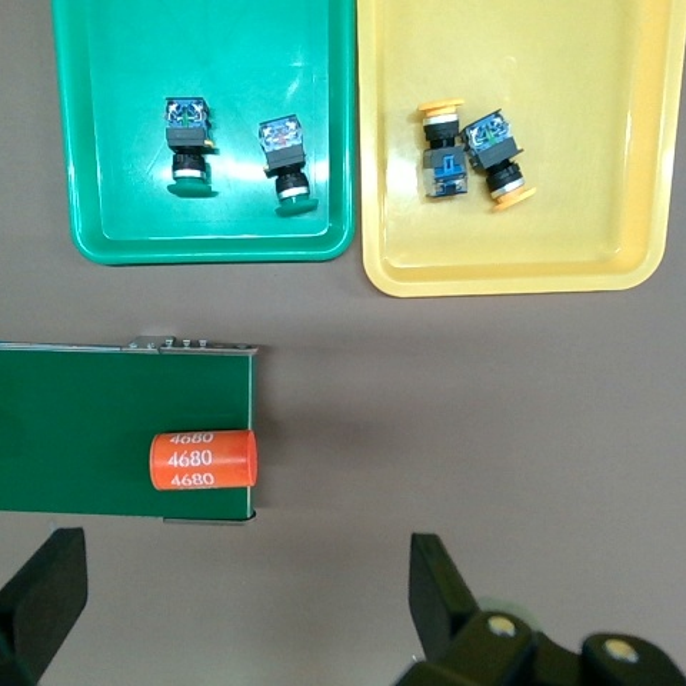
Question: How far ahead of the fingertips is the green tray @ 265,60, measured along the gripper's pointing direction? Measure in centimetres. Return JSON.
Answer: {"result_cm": 35.4}

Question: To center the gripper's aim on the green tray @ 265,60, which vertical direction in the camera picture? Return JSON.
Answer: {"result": "up"}

